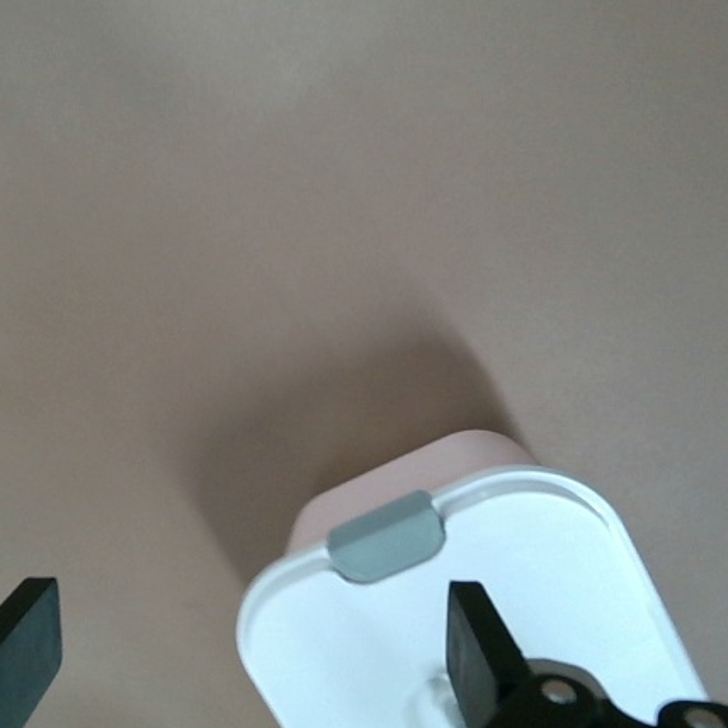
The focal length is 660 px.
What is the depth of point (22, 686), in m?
0.132
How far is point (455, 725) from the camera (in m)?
0.403
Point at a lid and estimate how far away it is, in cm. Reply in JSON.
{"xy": [341, 652], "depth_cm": 38.8}
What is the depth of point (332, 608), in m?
0.380
